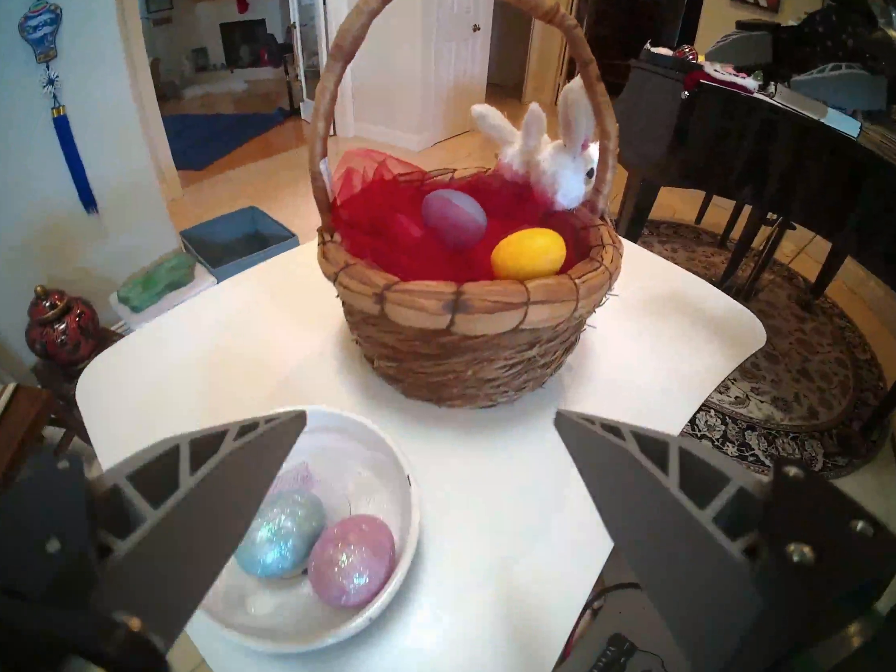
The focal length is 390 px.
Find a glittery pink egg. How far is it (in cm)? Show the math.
Position in the image: (351, 559)
Opposite edges: (326, 603), (380, 517)
Span in the image = sqrt((380 - 326)^2 + (603 - 517)^2) = 102 px
Actual span ≈ 4.9 cm
Depth = focal length * actual span / span in the image = 390 * 4.9 / 102 = 18.7 cm
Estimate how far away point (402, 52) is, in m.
2.722
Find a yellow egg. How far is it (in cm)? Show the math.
Position in the image: (527, 252)
Opposite edges: (490, 261), (565, 247)
Span in the image = sqrt((565 - 490)^2 + (261 - 247)^2) = 76 px
Actual span ≈ 5.0 cm
Depth = focal length * actual span / span in the image = 390 * 5.0 / 76 = 25.7 cm
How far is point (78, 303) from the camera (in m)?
0.928
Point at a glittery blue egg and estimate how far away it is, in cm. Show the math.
Position in the image: (280, 533)
Opposite edges: (260, 578), (309, 491)
Span in the image = sqrt((309 - 260)^2 + (578 - 491)^2) = 100 px
Actual span ≈ 5.1 cm
Depth = focal length * actual span / span in the image = 390 * 5.1 / 100 = 19.9 cm
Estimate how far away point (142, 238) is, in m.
1.232
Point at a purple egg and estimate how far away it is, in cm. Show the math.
Position in the image: (453, 218)
Opposite edges: (430, 192), (479, 241)
Span in the image = sqrt((479 - 430)^2 + (241 - 192)^2) = 69 px
Actual span ≈ 5.0 cm
Depth = focal length * actual span / span in the image = 390 * 5.0 / 69 = 28.3 cm
